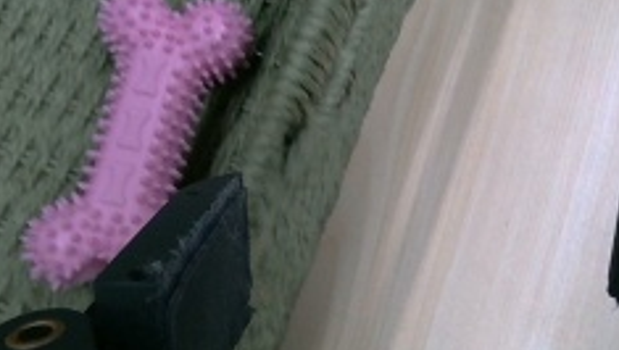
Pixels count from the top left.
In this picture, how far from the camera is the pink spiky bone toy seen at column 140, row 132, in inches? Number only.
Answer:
8.3
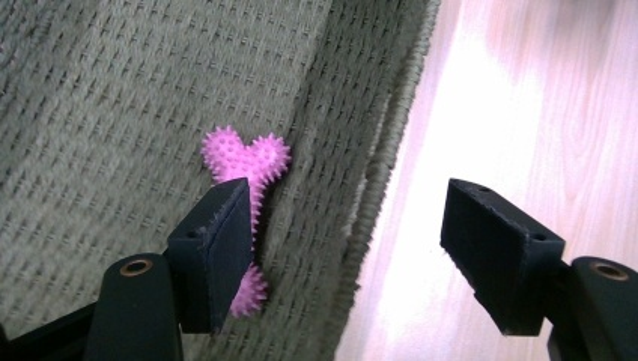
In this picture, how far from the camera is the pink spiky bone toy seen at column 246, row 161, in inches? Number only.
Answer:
8.2
